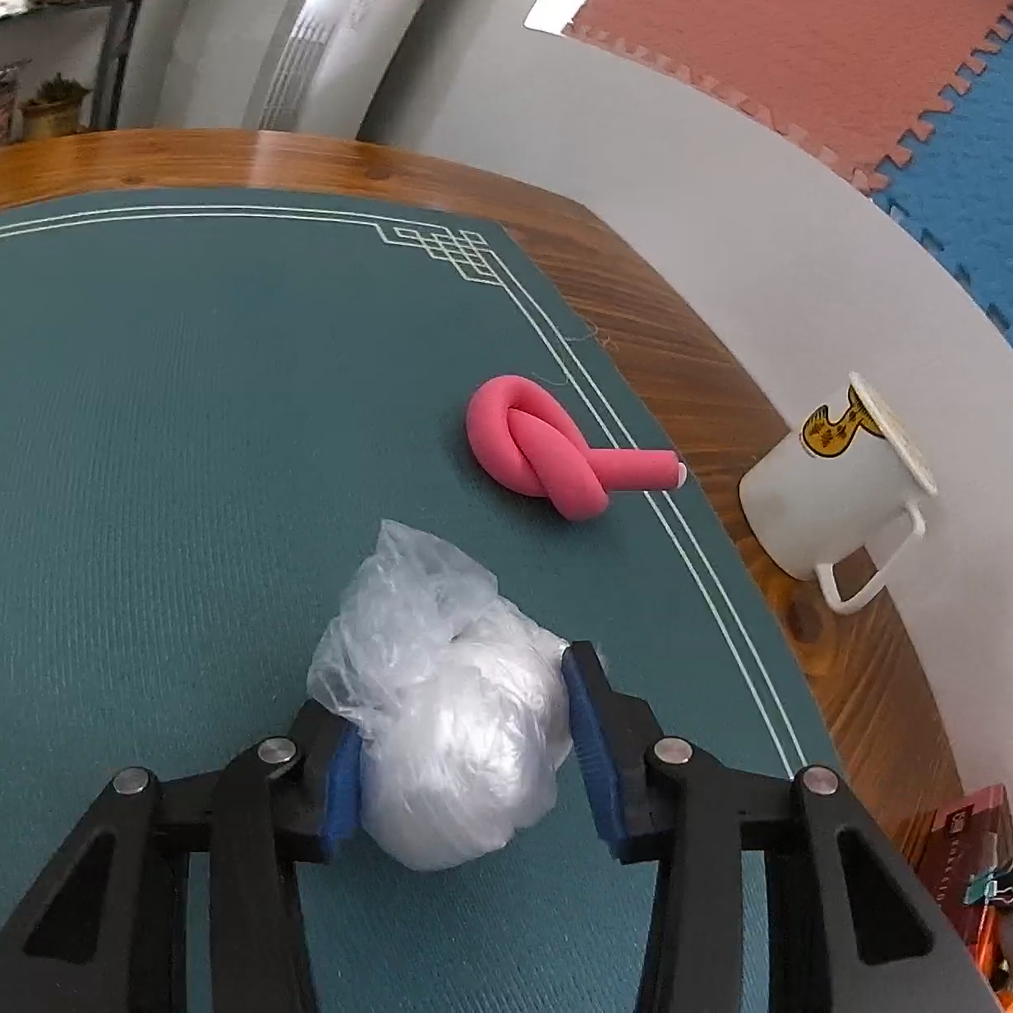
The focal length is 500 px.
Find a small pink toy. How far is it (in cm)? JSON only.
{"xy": [525, 439], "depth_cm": 15.9}
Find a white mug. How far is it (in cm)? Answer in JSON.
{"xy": [840, 476], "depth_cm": 20.3}
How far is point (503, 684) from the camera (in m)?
0.097
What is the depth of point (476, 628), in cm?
10.5
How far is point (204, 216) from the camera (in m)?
0.195
